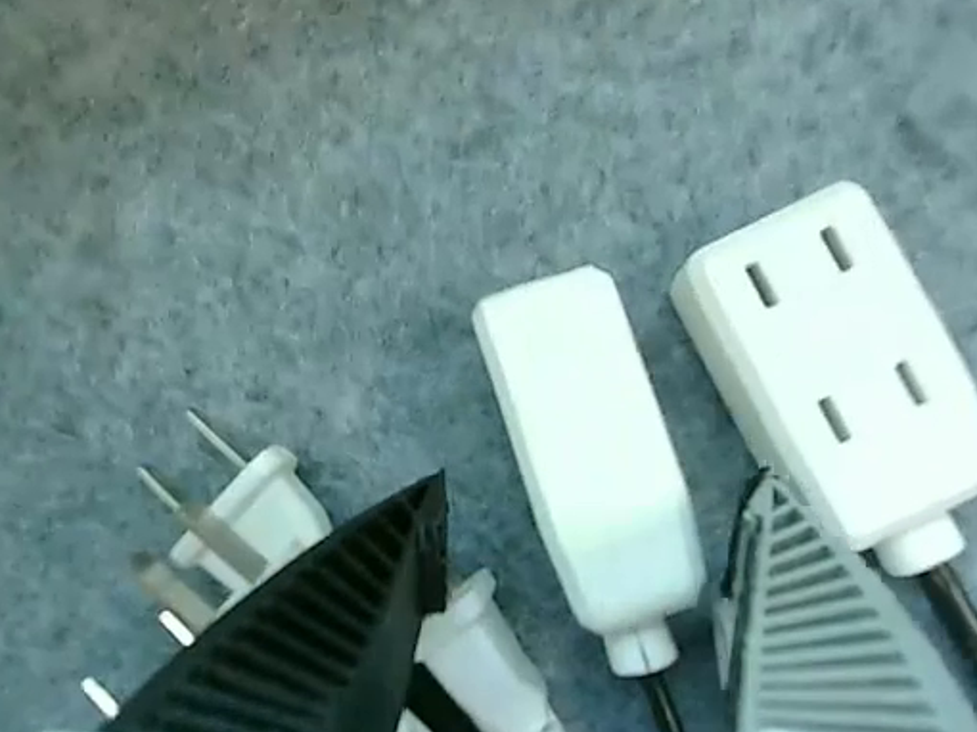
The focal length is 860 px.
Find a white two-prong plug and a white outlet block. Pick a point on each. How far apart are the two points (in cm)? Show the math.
White two-prong plug: at (236, 520), depth ≈ 14.0 cm
White outlet block: at (589, 451), depth ≈ 12.6 cm
Difference in the image plane ≈ 5.7 cm
Depth difference = 14.0 - 12.6 = 1.4 cm
Distance = √(difference in the image plane² + depth difference²) = √(5.7² + 1.4²) = 5.9 cm
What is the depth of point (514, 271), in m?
0.15
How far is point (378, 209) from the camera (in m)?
0.15
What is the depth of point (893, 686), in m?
0.09
